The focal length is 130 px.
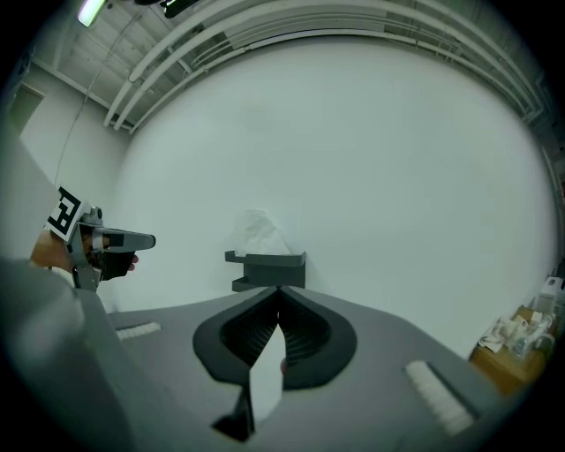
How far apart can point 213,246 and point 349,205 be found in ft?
1.430

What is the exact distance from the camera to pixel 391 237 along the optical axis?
29.0cm

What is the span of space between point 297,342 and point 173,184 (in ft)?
2.326

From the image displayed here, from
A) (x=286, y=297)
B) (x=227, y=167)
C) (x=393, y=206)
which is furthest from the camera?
(x=227, y=167)

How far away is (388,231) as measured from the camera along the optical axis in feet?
0.964

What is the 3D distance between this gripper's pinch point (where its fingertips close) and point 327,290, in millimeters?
282

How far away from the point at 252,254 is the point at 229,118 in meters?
0.572

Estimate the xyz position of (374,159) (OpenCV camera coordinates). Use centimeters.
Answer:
(26.9, -18.4, 31.8)

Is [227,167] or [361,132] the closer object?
[361,132]

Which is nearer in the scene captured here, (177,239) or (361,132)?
(361,132)

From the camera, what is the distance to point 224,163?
0.440 metres

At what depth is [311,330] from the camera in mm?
65

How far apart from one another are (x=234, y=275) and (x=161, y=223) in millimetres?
459

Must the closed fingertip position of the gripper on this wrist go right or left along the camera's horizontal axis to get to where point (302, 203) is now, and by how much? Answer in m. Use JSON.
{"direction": "right", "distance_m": 0.064}

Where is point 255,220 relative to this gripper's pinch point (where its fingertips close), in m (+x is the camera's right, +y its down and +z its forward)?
(-0.066, -0.061, 0.264)

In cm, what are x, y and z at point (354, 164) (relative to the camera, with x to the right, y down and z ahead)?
(20.7, -16.5, 33.3)

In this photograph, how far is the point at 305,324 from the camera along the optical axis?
0.070m

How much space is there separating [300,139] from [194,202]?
0.444 metres

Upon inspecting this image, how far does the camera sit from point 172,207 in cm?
48.8

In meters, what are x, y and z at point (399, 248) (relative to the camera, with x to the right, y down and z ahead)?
(0.311, 0.067, 0.282)

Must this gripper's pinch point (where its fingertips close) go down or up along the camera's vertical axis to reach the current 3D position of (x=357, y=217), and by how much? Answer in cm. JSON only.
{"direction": "up", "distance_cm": 6.7}

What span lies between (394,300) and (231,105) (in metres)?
0.949

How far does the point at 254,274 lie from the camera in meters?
0.387

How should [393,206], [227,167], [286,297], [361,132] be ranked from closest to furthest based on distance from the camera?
[286,297], [393,206], [361,132], [227,167]

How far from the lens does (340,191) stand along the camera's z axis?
0.337 metres

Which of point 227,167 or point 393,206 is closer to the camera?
point 393,206

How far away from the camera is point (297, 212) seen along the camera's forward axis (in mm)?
361
